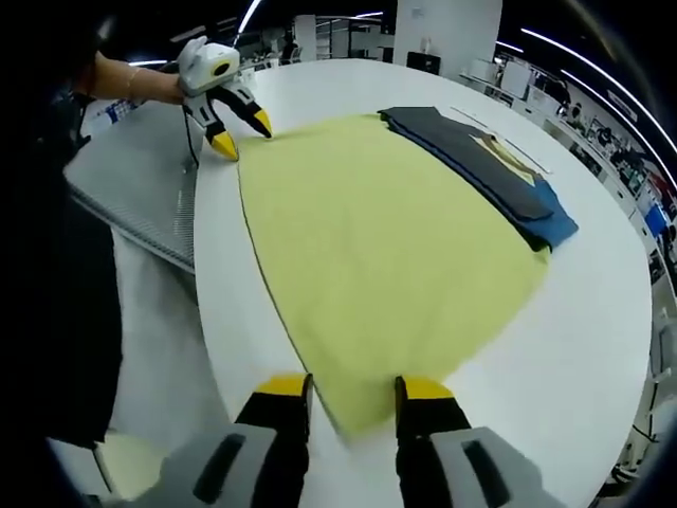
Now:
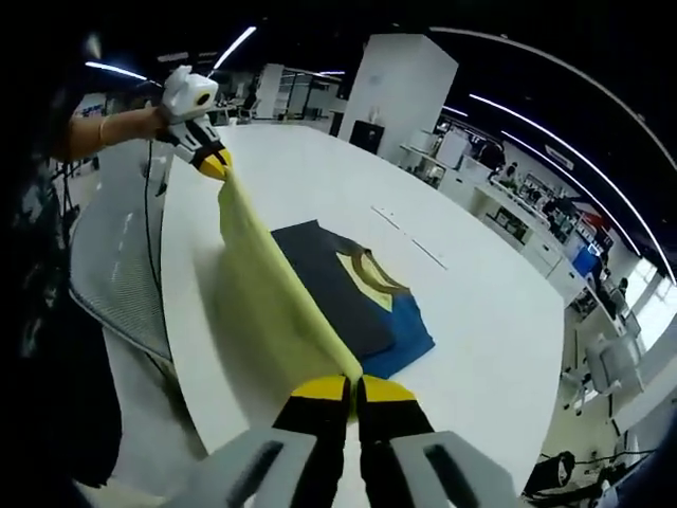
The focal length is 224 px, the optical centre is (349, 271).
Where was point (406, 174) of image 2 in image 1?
[478, 93]
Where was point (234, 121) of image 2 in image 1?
[276, 62]
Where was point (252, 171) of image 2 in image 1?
[306, 87]
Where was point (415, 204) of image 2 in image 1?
[496, 114]
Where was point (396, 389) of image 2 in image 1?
on the gripper
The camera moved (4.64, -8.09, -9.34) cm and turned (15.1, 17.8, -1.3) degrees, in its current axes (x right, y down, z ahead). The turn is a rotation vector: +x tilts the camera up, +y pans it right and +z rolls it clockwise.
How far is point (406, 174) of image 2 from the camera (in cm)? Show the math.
In image 1: (478, 93)
Lens distortion: too large to triangulate
Depth ~ 108.7 cm
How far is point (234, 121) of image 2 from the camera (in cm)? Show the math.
In image 1: (276, 62)
Lens distortion: too large to triangulate
Depth ~ 126.1 cm
